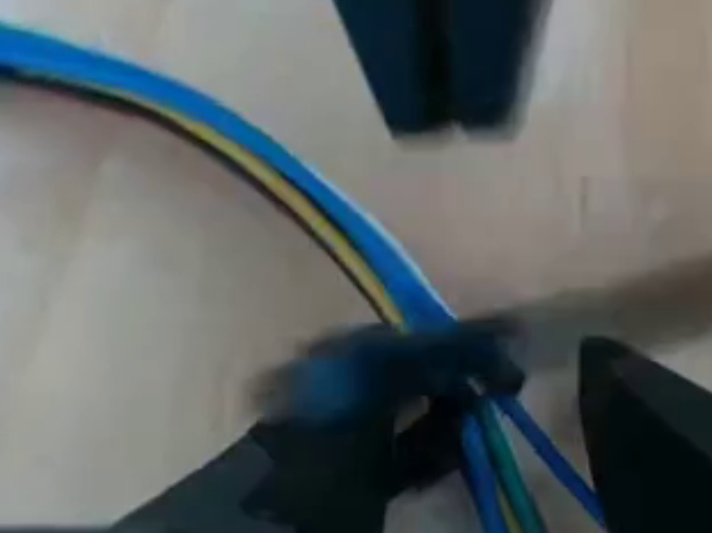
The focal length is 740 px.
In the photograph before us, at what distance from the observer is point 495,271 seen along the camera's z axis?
11.6cm

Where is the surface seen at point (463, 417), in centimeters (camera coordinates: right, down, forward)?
(1.5, 2.1, 10.5)

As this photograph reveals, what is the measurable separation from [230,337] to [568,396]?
5.0 centimetres

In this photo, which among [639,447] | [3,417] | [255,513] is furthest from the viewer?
[3,417]

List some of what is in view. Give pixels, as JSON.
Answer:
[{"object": "dark band", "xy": [374, 371]}]

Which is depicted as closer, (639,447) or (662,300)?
(639,447)

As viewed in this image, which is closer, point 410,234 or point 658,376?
point 658,376

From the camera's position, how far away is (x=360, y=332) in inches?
4.37

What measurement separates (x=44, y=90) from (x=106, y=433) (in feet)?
0.206

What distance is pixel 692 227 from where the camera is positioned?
12.0 centimetres

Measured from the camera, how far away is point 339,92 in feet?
0.435

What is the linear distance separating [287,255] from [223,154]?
0.071 ft

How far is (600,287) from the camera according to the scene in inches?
4.53

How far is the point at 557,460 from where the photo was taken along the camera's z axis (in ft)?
0.337

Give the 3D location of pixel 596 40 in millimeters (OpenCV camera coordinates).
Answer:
(46, -44, 139)

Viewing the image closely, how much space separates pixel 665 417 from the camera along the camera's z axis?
7.7 centimetres

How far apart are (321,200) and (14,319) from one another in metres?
0.048

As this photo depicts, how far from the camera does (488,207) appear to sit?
4.79 inches
